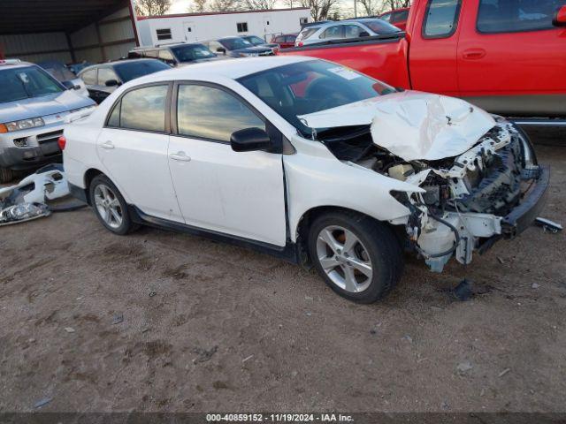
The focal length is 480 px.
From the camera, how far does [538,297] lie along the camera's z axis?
128 inches

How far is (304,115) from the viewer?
3.60 metres

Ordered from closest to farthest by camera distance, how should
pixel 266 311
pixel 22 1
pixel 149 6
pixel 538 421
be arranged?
pixel 538 421
pixel 266 311
pixel 22 1
pixel 149 6

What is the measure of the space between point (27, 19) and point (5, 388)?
26.3 meters

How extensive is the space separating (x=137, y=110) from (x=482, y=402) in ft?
11.9

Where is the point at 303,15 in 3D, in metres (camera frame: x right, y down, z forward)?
(1.66, -15.69, 37.97)

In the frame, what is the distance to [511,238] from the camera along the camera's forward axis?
294 centimetres

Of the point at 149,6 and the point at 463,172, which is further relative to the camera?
the point at 149,6

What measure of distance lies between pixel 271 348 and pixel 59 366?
1451 mm

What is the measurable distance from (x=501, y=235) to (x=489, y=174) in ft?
1.91

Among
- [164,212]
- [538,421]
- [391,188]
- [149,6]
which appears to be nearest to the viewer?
[538,421]

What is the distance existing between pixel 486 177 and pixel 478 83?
9.69 feet

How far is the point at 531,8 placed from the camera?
534 centimetres

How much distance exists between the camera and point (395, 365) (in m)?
2.83

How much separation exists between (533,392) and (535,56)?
4144 millimetres

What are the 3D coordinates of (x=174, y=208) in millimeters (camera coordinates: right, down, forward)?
(-973, -36, 4277)

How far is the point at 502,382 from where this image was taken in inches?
102

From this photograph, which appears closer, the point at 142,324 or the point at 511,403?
the point at 511,403

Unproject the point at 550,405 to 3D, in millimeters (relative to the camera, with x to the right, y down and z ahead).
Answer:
(1352, 981, 2406)

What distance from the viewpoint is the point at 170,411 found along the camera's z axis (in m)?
2.72

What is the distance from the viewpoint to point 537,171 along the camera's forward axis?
3621 mm

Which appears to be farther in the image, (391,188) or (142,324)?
(142,324)

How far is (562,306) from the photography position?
3111mm
